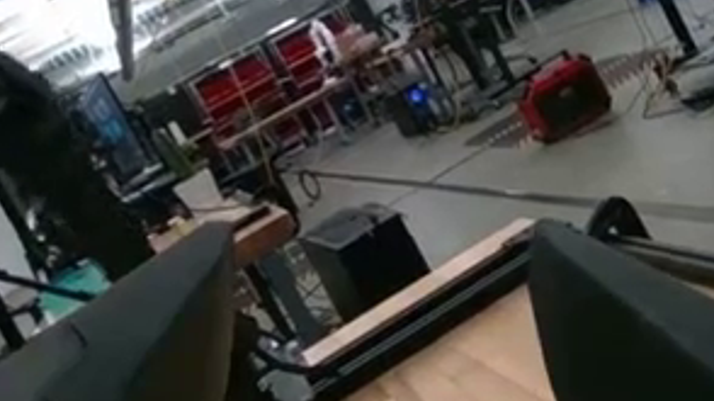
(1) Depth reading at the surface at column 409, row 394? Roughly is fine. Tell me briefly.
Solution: The estimated depth of the surface at column 409, row 394 from the camera is 0.7 m.
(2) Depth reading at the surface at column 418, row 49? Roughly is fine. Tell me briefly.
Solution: The estimated depth of the surface at column 418, row 49 from the camera is 5.5 m.
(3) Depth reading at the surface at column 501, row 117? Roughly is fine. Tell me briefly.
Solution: The estimated depth of the surface at column 501, row 117 from the camera is 5.4 m.
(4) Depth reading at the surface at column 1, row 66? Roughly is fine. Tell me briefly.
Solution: The estimated depth of the surface at column 1, row 66 from the camera is 0.6 m.
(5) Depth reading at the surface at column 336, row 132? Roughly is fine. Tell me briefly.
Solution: The estimated depth of the surface at column 336, row 132 from the camera is 5.6 m.
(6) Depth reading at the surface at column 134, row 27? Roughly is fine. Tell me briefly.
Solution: The estimated depth of the surface at column 134, row 27 from the camera is 5.2 m.
